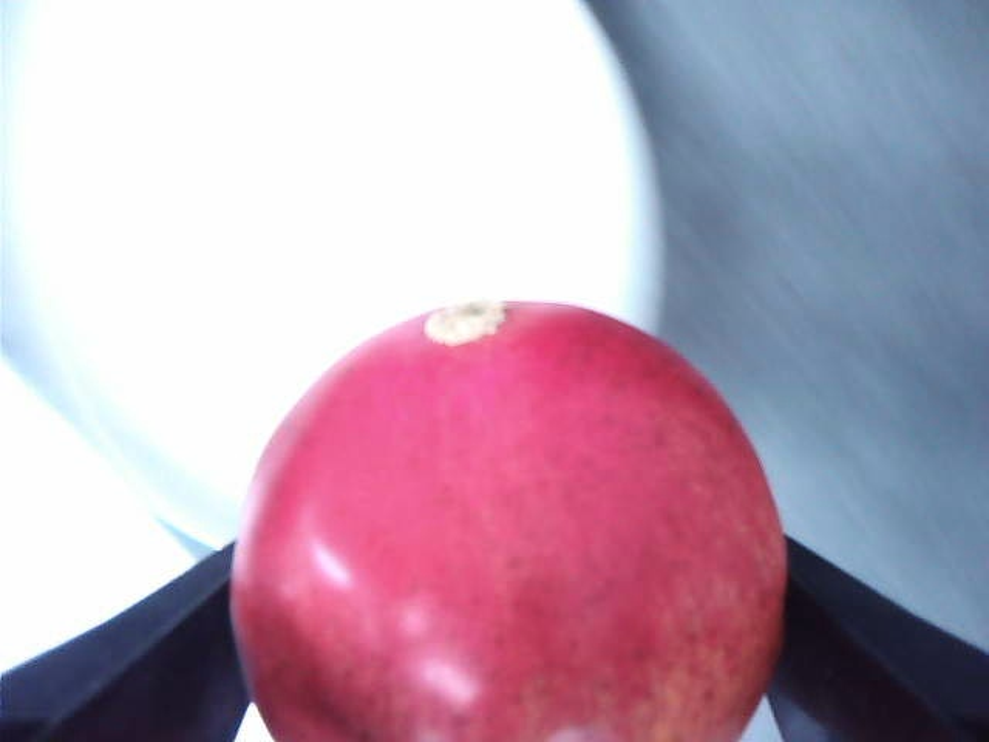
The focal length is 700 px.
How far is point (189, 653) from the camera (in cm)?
8.2
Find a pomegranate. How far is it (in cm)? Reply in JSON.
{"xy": [510, 527], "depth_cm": 7.6}
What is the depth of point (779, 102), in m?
0.18
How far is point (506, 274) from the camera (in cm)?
20.1
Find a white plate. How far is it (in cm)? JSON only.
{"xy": [311, 217], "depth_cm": 21.7}
